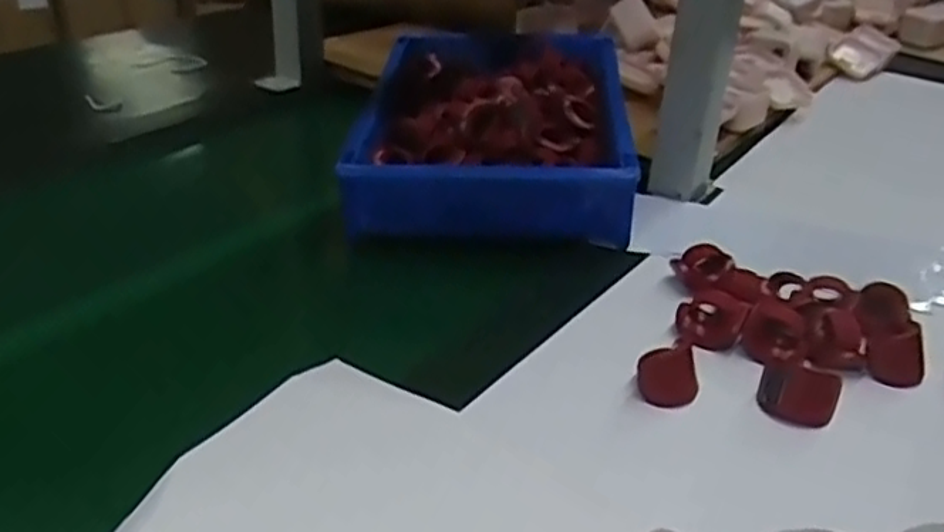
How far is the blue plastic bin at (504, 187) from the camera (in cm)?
72.3
